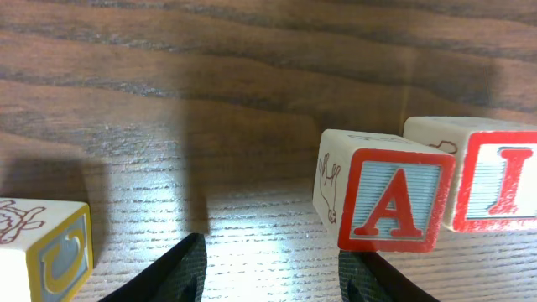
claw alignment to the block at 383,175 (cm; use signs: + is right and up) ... (+3, +3)
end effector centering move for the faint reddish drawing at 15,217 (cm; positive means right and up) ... (-8, +2)
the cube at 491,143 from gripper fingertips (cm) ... 7
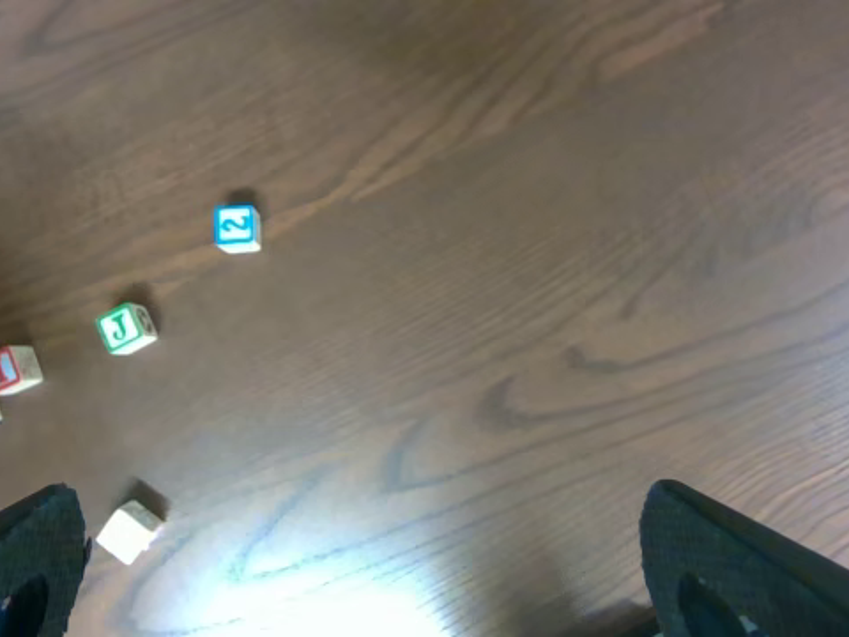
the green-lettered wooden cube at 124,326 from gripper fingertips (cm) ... 38
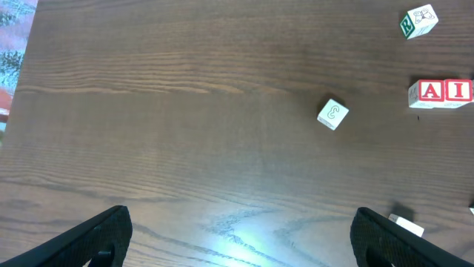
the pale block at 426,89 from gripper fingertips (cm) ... 34
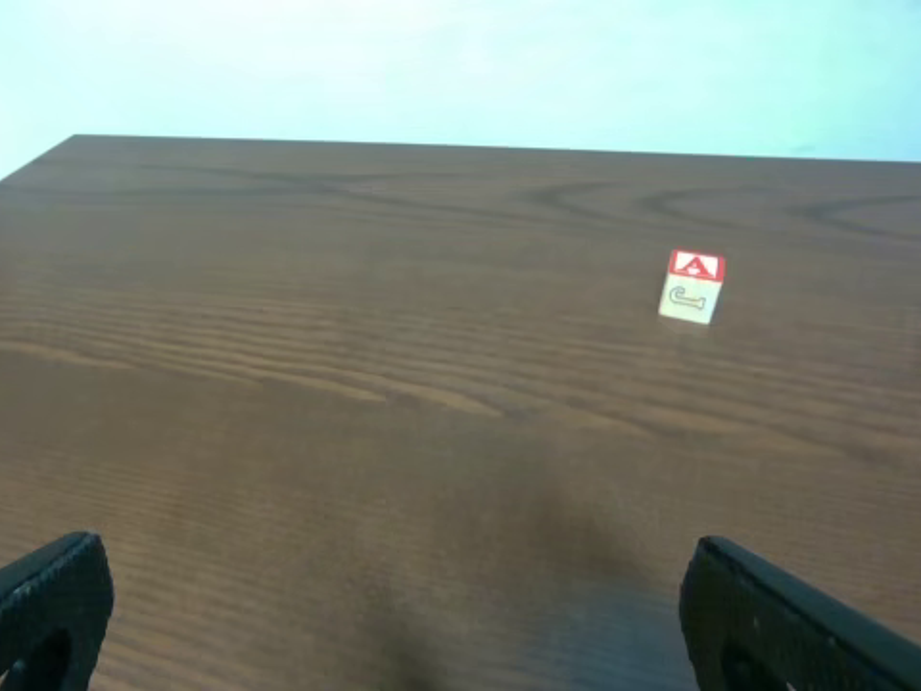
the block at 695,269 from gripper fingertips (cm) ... 33
